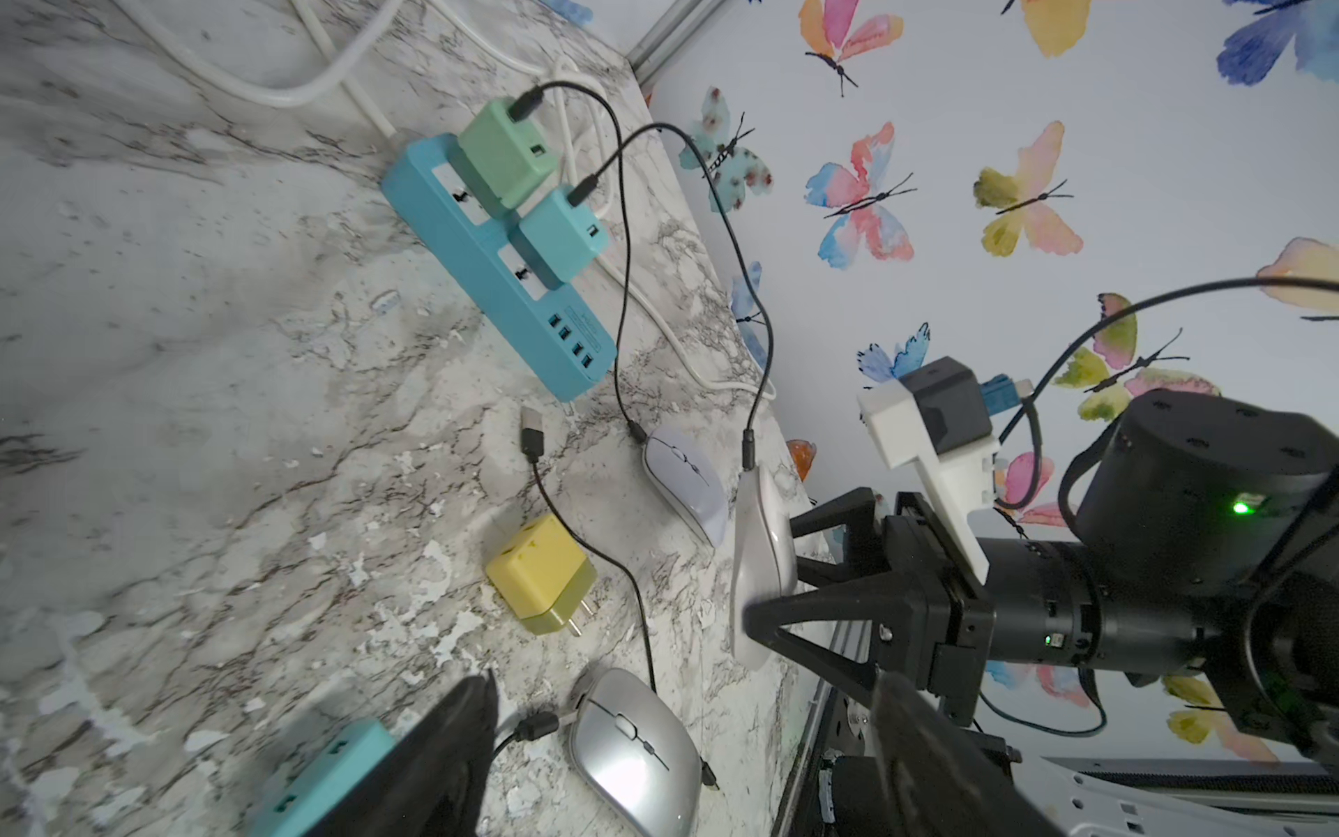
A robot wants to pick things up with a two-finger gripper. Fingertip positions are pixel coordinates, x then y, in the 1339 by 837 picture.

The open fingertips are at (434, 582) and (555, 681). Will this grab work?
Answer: No

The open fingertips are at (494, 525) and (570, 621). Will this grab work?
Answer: Yes

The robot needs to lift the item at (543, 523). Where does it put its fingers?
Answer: [[487, 515], [580, 625]]

